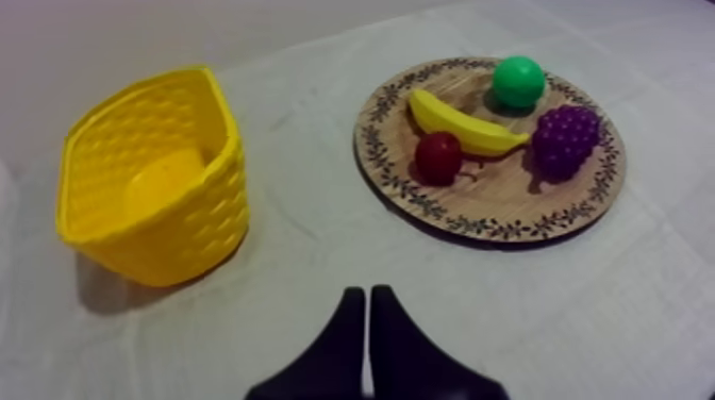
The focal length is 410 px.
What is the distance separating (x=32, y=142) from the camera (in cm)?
55.1

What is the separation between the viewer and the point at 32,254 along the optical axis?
16.94 inches

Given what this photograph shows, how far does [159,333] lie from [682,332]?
48.0cm

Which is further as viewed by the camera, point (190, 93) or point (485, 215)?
point (190, 93)

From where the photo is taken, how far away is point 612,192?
14.31 inches

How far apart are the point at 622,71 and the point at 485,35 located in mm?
233

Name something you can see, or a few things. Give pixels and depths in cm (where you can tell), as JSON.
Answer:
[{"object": "board", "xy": [501, 223], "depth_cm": 36.6}, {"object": "basket", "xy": [160, 202]}, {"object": "grapes", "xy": [567, 136], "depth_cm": 37.4}]

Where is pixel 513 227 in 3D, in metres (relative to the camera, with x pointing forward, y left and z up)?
(0.361, -0.144, -0.021)

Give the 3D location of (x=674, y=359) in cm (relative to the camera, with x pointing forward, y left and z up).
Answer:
(24.9, -26.5, -13.0)

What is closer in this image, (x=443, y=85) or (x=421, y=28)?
(x=443, y=85)

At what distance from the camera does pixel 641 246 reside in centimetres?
32.3

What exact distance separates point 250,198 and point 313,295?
0.146 metres

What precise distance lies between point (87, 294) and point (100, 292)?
20mm

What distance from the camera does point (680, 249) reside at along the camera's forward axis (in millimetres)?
310

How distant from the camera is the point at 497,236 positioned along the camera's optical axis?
1.167 feet

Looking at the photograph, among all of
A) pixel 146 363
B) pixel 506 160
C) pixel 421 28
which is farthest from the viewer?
pixel 421 28

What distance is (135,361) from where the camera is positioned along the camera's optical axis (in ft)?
1.081

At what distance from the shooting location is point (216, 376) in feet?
1.033
